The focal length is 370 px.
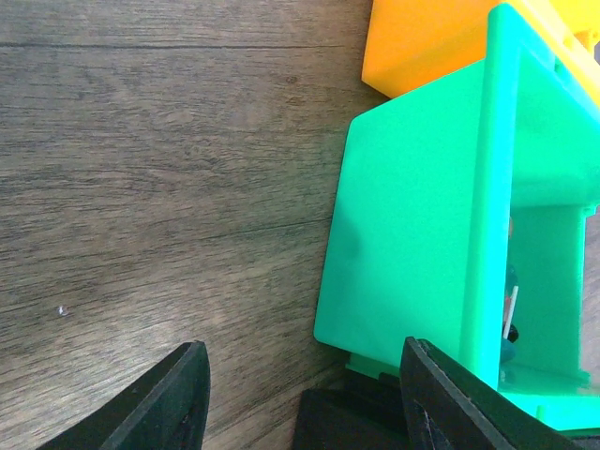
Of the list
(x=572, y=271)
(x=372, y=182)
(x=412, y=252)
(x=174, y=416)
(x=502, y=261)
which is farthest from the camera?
(x=572, y=271)

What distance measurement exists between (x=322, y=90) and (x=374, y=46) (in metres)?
0.033

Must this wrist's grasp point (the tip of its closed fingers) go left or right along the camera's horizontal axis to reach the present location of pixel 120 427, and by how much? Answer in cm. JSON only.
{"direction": "left", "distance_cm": 2.8}

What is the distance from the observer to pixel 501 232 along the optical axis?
0.323ft

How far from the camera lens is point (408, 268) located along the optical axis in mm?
119

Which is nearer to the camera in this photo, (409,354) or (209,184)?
(409,354)

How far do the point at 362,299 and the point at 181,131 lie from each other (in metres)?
0.088

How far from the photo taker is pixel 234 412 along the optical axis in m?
0.136

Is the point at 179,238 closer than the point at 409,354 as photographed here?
No

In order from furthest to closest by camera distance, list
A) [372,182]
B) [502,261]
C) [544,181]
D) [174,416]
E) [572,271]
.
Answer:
[572,271] > [544,181] > [372,182] > [502,261] > [174,416]

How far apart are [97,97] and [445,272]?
12.0cm

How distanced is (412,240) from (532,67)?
0.225 feet

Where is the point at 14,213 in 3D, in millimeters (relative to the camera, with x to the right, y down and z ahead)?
(-82, -4, 102)

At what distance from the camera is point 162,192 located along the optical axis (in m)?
0.125

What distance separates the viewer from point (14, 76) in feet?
0.342

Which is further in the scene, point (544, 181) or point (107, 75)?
point (544, 181)

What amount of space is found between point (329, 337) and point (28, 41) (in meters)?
0.139

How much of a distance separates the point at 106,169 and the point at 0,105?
0.101 feet

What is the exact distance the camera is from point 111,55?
0.119 m

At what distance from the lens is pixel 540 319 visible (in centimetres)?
22.9

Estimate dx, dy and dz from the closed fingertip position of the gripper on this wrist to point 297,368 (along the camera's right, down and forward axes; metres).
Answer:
(-0.003, 0.024, 0.057)

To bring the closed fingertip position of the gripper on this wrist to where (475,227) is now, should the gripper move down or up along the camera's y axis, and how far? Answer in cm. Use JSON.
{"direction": "up", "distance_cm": 3.5}

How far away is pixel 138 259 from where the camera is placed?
0.120 meters

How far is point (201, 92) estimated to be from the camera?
0.135m

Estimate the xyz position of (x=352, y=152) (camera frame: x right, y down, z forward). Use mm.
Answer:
(22, -33, 161)

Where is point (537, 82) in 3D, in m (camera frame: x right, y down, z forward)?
(0.080, -0.050, 0.124)

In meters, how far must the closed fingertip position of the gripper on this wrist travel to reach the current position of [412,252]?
0.050
